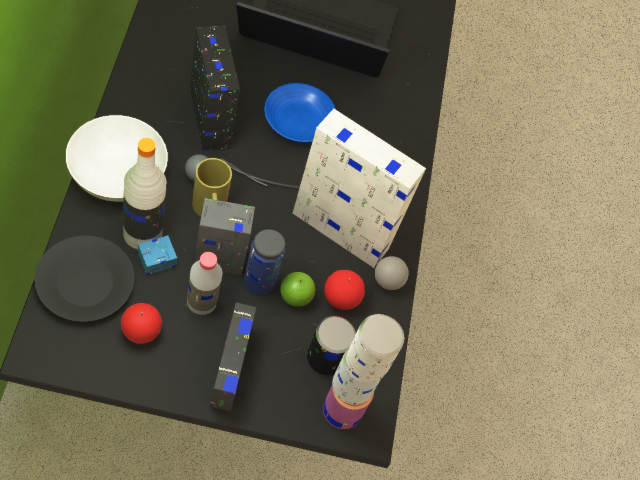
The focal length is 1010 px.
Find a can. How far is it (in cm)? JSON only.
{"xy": [374, 347], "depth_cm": 158.0}
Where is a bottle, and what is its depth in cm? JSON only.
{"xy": [144, 197], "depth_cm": 180.9}
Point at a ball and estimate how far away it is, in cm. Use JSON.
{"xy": [391, 273], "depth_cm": 196.7}
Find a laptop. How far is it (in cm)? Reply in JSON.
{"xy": [321, 42], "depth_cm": 215.3}
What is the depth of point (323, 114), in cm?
220.0
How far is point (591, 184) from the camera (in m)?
3.255
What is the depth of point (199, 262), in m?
1.815
